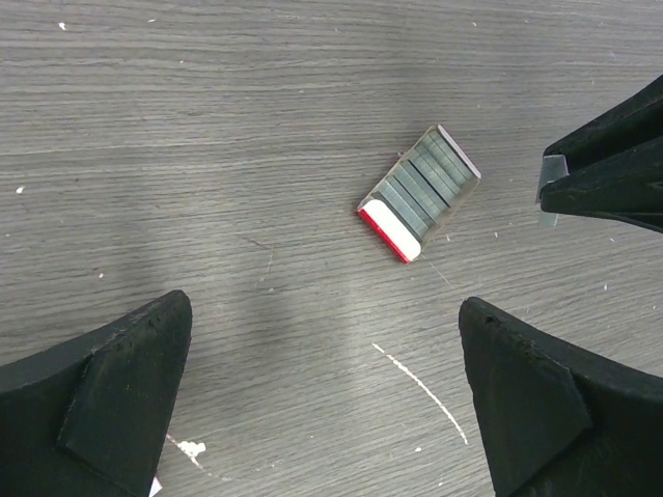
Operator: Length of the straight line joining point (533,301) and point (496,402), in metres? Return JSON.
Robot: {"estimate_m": 0.173}
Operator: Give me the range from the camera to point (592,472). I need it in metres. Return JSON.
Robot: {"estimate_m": 0.074}
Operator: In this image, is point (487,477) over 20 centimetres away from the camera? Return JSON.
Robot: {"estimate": true}
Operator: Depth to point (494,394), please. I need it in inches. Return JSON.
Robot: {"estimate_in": 4.6}
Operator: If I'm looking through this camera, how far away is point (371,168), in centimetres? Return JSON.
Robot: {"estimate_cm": 23.7}
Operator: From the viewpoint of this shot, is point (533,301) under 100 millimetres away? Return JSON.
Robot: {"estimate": false}
